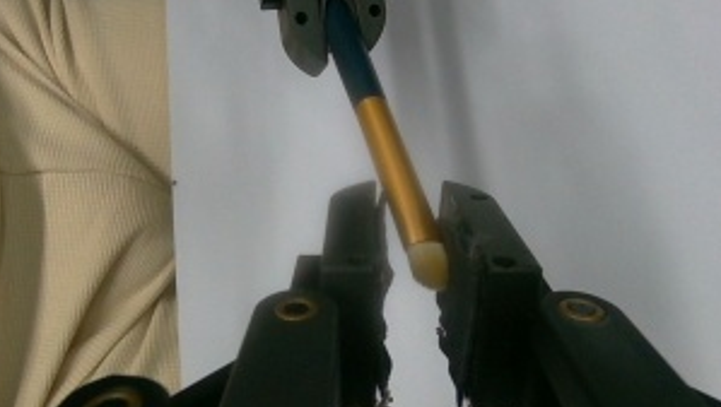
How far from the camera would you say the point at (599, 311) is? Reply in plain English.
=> Close to 2.8 in.
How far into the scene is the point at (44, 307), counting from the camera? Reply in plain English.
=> Roughly 11.0 in from the viewpoint.
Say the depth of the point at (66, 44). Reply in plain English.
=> 12.9 in, roughly.
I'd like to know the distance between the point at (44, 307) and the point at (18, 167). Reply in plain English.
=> It's about 3.1 in.
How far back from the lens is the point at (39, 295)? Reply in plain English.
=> I'd say 11.0 in.
